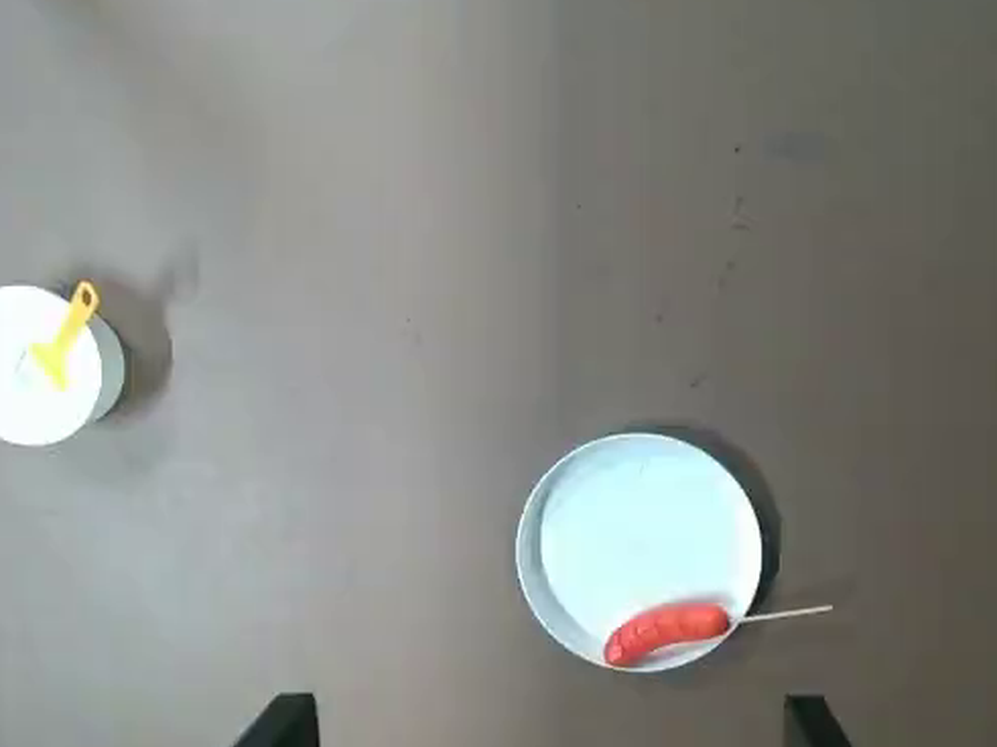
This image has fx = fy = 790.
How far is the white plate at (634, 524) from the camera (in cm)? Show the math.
Actual size ≈ 18.4 cm
Opposite edges: (521, 579), (752, 507)
Size in the image = √((752 − 521)² + (579 − 507)²) = 242 px
Distance = focal length × actual size ÷ size in the image = 790 × 18.4 ÷ 242 = 60.1 cm
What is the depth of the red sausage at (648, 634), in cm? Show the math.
Actual size ≈ 9.3 cm
Opposite edges: (605, 649), (722, 609)
Size in the image = √((722 − 605)² + (649 − 609)²) = 124 px
Distance = focal length × actual size ÷ size in the image = 790 × 9.3 ÷ 124 = 59.3 cm
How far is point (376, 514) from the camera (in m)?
0.622
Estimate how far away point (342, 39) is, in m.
0.582
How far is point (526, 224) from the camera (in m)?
0.587
